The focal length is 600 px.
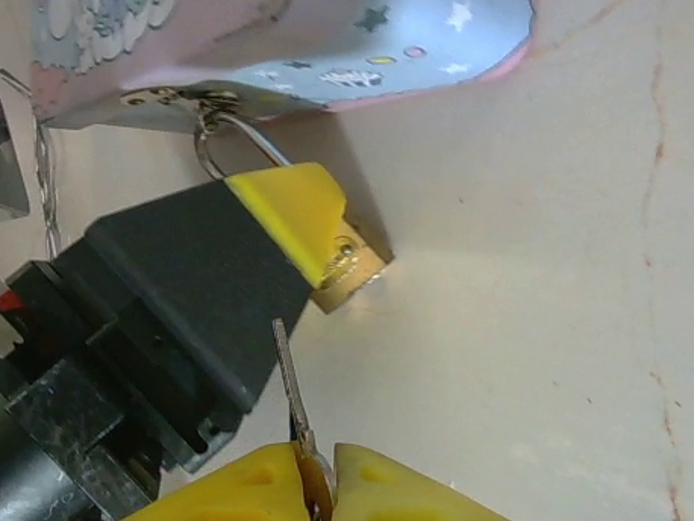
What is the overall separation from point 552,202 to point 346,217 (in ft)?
0.198

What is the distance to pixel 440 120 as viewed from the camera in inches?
6.69

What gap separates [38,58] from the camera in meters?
0.215

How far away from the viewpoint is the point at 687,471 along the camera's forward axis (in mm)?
126

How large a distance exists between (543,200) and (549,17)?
0.043 m

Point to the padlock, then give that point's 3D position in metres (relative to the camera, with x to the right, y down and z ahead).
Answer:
(356, 270), at (0.003, 0.003, 0.177)

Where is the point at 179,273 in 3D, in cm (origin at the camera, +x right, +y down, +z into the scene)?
(-3.9, 0.3, 13.6)

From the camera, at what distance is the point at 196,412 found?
142 millimetres

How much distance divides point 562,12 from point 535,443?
0.342 ft

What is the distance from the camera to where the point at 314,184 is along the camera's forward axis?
16.6 cm

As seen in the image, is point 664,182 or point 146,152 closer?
point 664,182

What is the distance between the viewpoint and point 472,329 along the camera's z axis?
165mm

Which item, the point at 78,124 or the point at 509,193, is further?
the point at 78,124

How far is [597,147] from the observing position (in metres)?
0.137

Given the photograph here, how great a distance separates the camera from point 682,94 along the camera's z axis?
124 mm

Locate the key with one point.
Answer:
(290, 385)

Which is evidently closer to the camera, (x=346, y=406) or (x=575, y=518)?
(x=575, y=518)

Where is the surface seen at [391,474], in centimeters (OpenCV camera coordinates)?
(0.6, 2.9, 8.1)

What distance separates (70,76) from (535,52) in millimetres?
142
